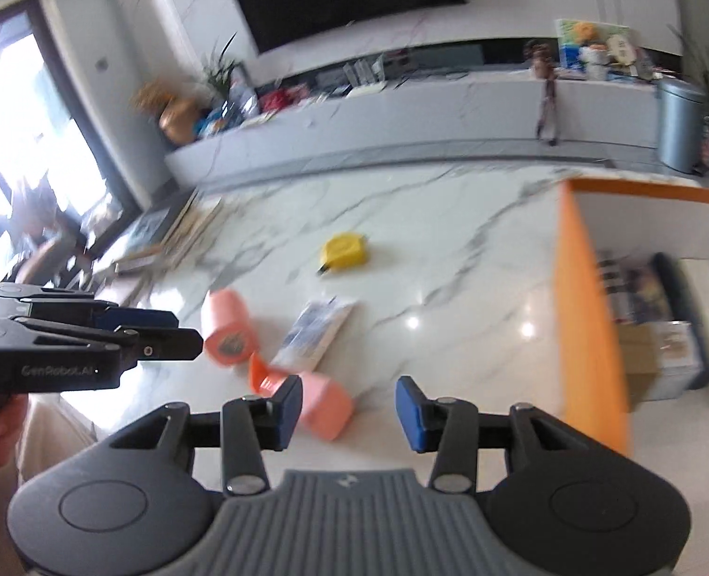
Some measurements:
<question>Give me the range from the camera to the long grey counter at pixel column 403, row 124. Give it in cm. Tell me briefly.</question>
<answer>Roughly 165.9 centimetres.</answer>
<question>How far is it from the orange box at pixel column 586, row 312 over to the pink cylinder at pixel column 225, row 332 in cm? Tell me briefly.</question>
<answer>Around 32.0 centimetres.</answer>
<question>Are the camera and the orange box at pixel column 586, row 312 separated by more than 30 centimetres? (yes/no)</question>
<answer>No</answer>
<question>Can you tell me whether the yellow tape measure at pixel column 343, row 251 or the pink cylinder at pixel column 225, row 332 is closer to the camera? Tell me briefly.</question>
<answer>The closer one is the pink cylinder.</answer>
<question>Depth reading at the surface at column 346, row 375 in cm? Tell me briefly.</question>
<answer>32.1 centimetres.</answer>
<question>checking depth order, the surface at column 245, row 11 or the surface at column 619, row 248 nearer the camera? Tell me briefly.</question>
<answer>Closer: the surface at column 619, row 248</answer>
